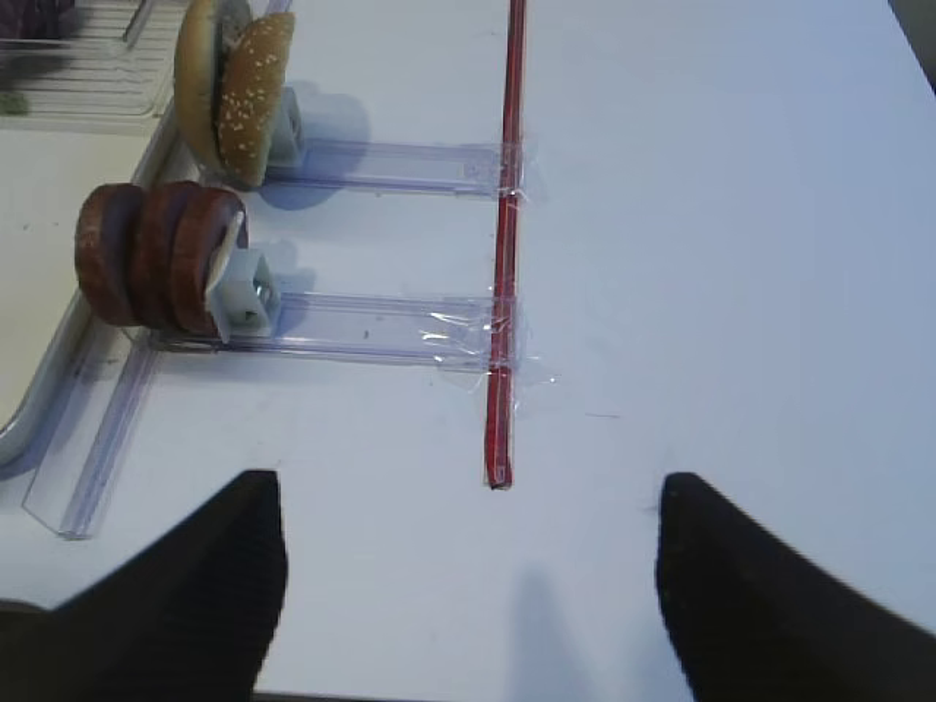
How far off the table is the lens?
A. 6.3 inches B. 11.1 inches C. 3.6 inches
B

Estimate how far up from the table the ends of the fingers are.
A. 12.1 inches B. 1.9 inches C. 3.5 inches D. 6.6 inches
D

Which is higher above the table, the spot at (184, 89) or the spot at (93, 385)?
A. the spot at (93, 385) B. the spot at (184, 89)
B

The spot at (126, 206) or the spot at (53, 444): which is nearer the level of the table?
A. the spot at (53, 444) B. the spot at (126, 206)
A

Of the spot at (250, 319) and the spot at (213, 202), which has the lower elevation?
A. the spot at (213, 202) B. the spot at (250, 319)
B

